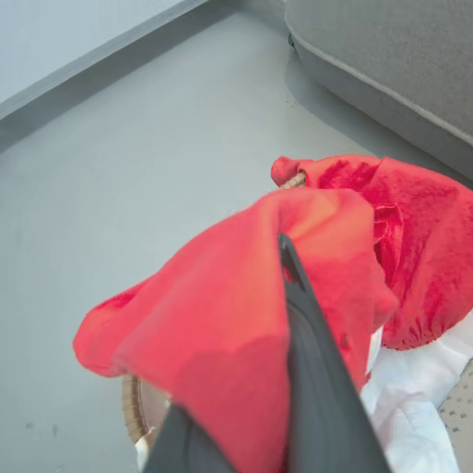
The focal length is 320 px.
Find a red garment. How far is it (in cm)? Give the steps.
Location: (439, 227)
Edges: (361, 155), (467, 313)
Span in the image = √((467 − 361)² + (313 − 155)²) = 190 px
Real span ≈ 14.9 cm
Distance from the camera = focal length × real span / span in the image = 320 × 14.9 / 190 = 25.1 cm
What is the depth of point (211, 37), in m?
0.568
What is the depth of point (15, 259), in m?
0.392
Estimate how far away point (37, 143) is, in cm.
46.7
